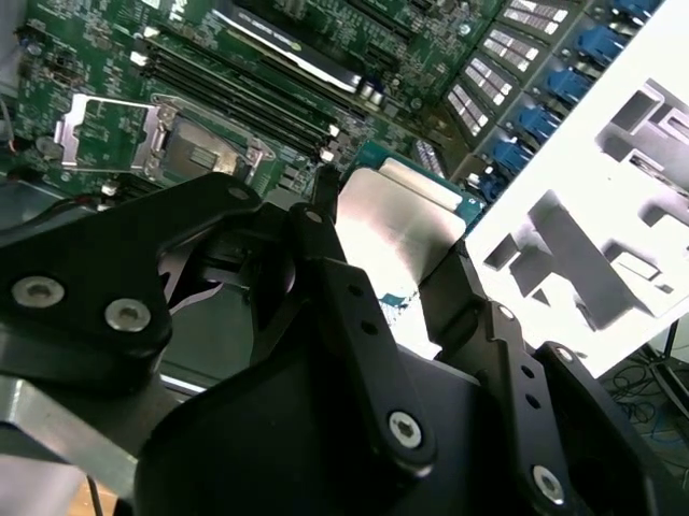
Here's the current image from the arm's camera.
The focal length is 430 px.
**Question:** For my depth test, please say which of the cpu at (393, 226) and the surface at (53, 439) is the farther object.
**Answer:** the cpu at (393, 226)

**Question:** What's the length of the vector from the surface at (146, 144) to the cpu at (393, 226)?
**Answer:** 26.6 centimeters

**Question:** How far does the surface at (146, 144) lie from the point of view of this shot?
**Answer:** 33.2 centimeters

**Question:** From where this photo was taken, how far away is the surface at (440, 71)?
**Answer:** 30.9 centimeters

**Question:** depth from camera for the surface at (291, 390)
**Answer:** 7.1 centimeters

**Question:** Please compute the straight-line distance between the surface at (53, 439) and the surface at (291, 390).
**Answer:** 3.6 centimeters

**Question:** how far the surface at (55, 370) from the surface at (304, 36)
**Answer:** 22.7 centimeters

